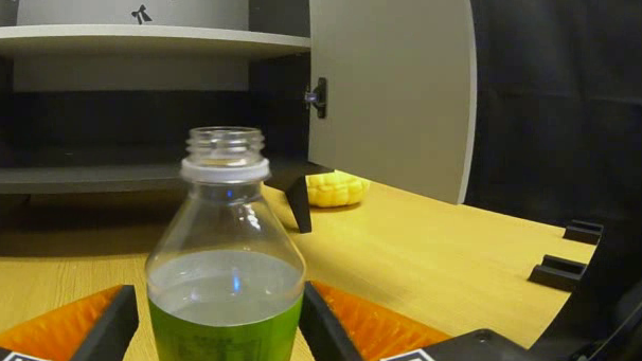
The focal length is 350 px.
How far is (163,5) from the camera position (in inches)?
21.58

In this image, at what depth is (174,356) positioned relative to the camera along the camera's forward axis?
11.5 centimetres

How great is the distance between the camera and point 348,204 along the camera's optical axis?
70.7 centimetres

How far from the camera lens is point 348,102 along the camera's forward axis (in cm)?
42.2

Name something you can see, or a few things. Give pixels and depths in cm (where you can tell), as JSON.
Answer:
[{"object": "table", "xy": [440, 263], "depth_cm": 48.6}, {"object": "clear bottle", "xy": [226, 316]}, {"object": "cabinet", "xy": [132, 40]}]

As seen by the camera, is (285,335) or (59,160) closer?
(285,335)

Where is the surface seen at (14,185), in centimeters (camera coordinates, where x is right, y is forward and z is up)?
(-33.6, 26.6, -2.3)

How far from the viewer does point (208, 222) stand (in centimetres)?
11.7

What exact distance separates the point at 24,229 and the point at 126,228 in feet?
0.59

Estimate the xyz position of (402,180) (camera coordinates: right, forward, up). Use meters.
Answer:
(0.093, 0.380, -0.002)

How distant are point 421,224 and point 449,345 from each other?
1.834 feet

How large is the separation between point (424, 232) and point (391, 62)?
1.196 feet

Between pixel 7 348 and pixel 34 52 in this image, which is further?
pixel 34 52

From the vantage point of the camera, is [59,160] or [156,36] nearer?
[156,36]

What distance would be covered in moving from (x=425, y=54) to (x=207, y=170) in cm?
29.1

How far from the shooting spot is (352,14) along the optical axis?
0.38 metres

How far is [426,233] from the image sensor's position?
1.937 feet

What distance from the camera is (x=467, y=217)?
0.67 metres
